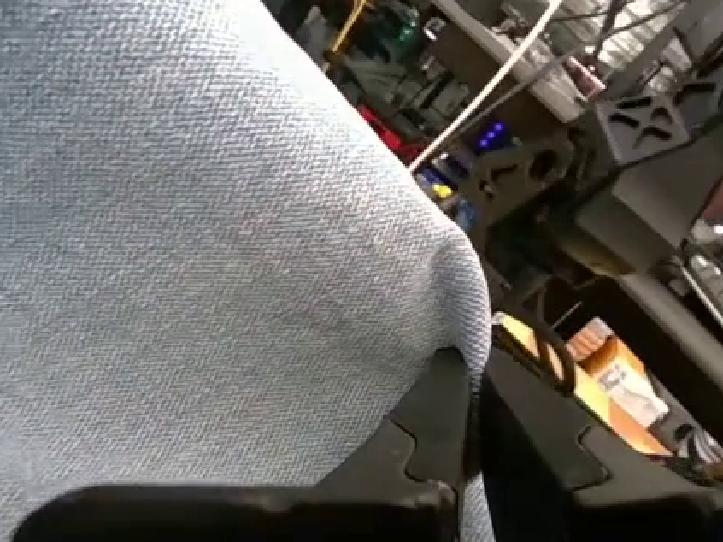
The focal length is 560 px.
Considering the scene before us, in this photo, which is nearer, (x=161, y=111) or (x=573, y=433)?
(x=573, y=433)

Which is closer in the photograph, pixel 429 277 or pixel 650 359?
pixel 429 277

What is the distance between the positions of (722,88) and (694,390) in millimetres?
427

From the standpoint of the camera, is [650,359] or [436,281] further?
[650,359]

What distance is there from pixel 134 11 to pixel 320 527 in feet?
0.288

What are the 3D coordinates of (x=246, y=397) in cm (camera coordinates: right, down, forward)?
(-2.3, 2.6, 11.5)

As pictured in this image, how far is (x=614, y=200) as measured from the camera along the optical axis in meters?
0.243

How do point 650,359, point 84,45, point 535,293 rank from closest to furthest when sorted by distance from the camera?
point 84,45 < point 535,293 < point 650,359

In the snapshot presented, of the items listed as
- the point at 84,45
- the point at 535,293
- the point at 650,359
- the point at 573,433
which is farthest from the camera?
the point at 650,359

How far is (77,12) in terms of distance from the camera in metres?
0.092

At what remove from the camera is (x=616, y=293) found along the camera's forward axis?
58.6 cm

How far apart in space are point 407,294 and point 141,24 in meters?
0.064

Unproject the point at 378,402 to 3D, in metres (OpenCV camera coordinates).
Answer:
(0.004, 0.027, 0.114)

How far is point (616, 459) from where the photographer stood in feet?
0.195

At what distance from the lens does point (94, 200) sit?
0.103m

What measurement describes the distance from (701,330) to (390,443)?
2.121 feet

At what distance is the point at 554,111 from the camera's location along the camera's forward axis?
0.617m

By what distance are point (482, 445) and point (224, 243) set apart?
58 mm

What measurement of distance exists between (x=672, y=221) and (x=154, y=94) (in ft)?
0.790

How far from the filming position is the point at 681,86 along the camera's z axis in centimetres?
24.6

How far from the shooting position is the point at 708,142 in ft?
0.756

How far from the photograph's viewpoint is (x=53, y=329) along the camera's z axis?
4.39 inches

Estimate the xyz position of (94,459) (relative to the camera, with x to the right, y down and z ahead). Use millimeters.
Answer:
(-55, 39, 119)
